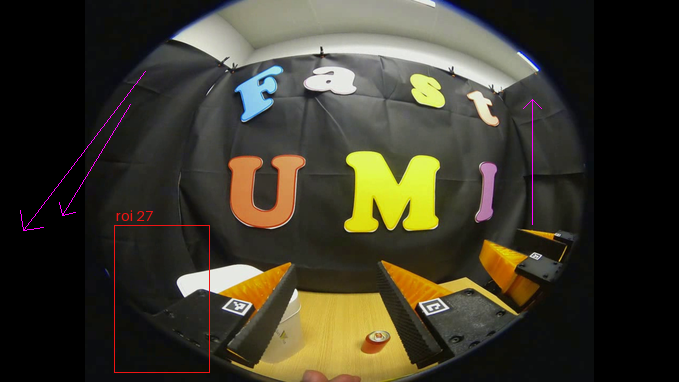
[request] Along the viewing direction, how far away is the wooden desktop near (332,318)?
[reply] 16.3 inches.
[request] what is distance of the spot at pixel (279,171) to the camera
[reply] 22.2 inches.
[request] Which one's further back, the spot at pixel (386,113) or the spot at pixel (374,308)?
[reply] The spot at pixel (386,113).
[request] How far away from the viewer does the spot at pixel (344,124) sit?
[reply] 22.7 inches.
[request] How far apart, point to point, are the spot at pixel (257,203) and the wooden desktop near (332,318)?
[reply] 20.9 inches.
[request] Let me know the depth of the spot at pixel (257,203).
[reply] 21.9 inches.
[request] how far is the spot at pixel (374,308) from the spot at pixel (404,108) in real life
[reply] 35.2 inches.
